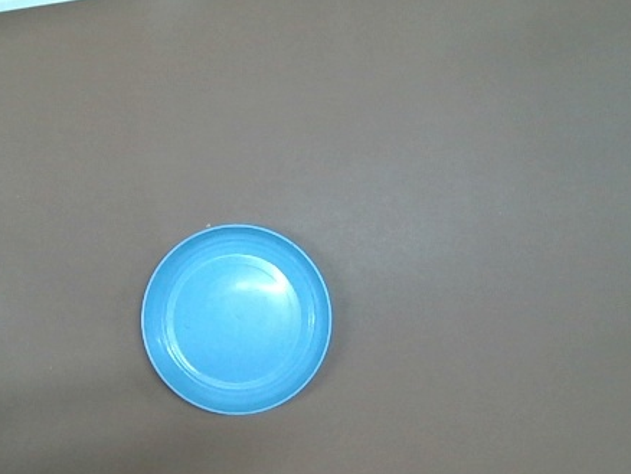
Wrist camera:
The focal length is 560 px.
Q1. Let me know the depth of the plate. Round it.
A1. 60 cm

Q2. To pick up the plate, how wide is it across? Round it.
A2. 20 cm

